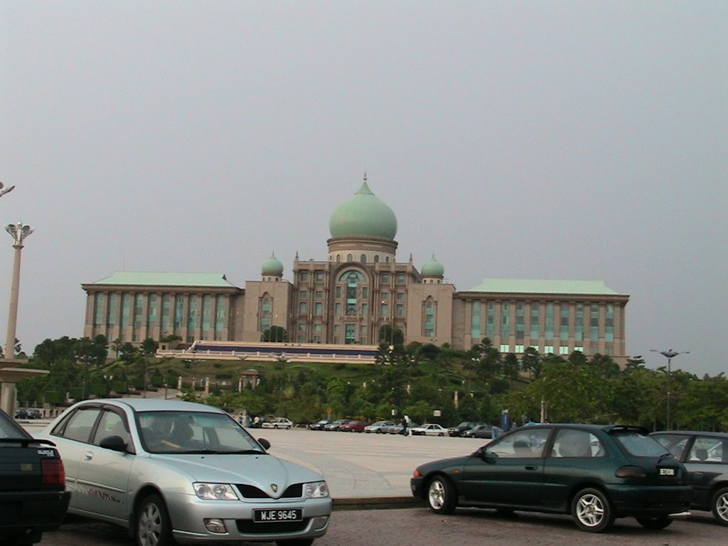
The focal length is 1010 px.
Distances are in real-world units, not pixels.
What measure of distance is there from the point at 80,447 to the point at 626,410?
55554 millimetres

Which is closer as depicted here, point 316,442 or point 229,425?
point 229,425

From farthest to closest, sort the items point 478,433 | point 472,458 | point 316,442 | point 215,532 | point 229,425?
point 478,433 → point 316,442 → point 472,458 → point 229,425 → point 215,532

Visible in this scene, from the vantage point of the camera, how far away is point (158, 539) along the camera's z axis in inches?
412

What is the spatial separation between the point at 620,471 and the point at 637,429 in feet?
4.37

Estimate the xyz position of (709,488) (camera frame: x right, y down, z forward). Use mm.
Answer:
(5406, 3368, 15859)

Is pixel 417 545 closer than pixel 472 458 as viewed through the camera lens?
Yes

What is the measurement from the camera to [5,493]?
8.97 meters

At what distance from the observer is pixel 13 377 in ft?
119

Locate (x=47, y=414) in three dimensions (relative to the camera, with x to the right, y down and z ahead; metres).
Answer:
(-23.28, 10.43, 74.44)

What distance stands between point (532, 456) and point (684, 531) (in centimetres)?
247

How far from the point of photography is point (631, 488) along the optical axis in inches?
533

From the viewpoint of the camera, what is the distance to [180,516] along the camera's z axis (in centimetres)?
1031

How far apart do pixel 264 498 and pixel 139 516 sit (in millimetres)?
1443

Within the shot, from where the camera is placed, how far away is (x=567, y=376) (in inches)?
2389

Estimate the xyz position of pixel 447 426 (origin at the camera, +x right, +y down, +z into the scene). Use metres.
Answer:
(6.27, 11.55, 76.00)

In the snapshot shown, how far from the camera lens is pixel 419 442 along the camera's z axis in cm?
4419

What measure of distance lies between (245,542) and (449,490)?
4778mm

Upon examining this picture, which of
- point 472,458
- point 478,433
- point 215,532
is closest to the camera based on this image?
point 215,532

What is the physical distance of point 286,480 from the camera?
426 inches

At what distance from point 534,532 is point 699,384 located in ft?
167

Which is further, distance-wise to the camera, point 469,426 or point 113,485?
point 469,426

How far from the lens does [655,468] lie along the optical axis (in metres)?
13.9
